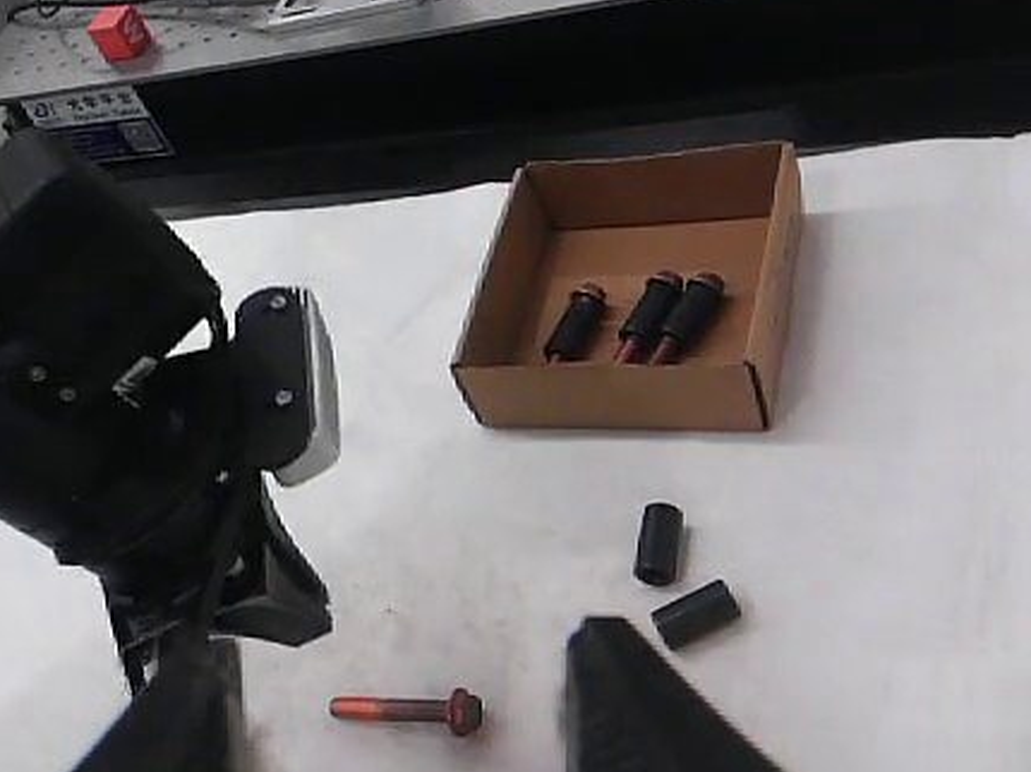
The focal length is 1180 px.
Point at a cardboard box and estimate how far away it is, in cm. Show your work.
Location: (605, 396)
Endpoints: (479, 284), (793, 287)
Size in pixels = √((793 - 479)² + (287 - 284)²) = 314 px
Physical size ≈ 15.6 cm
Depth = focal length · physical size / size in pixels = 1180 · 15.6 / 314 = 58.6 cm
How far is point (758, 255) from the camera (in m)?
0.623
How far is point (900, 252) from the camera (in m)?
0.590
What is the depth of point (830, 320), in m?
0.579
